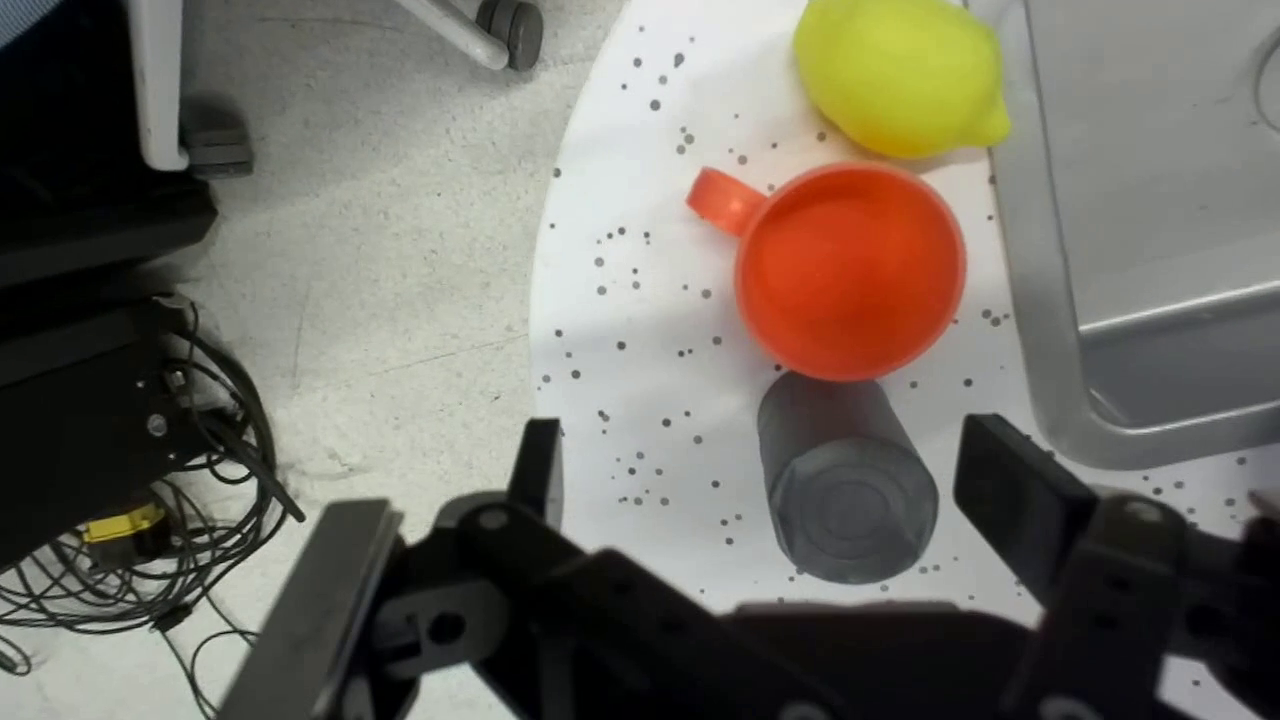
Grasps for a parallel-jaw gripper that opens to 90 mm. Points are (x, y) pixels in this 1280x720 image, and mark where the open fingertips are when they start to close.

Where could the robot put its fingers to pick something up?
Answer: [[709, 291], [971, 221]]

